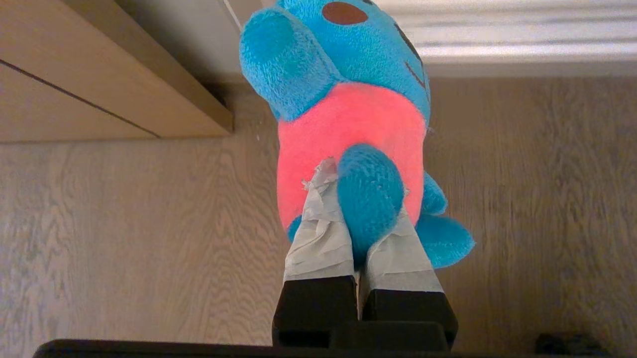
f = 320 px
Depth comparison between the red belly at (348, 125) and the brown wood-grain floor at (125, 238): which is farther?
brown wood-grain floor

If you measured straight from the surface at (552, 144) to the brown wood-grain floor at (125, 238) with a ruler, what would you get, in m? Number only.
0.860

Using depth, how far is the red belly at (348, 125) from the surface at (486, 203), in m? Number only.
0.573

